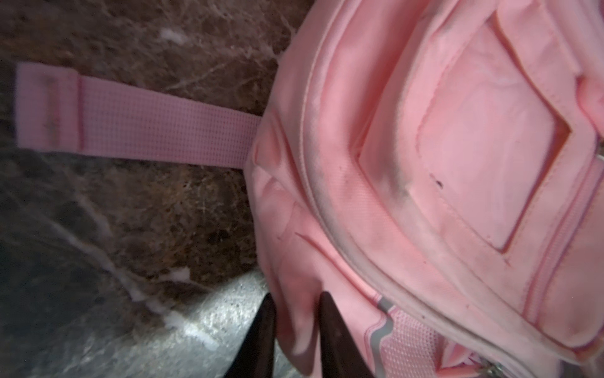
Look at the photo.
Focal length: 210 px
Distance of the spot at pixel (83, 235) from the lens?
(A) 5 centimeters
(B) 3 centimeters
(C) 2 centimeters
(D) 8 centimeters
(D) 8 centimeters
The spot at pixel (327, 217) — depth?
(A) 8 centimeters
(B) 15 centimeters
(A) 8 centimeters
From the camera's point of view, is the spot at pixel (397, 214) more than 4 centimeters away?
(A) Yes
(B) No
(A) Yes
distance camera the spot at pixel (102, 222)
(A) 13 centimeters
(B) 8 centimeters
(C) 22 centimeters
(B) 8 centimeters
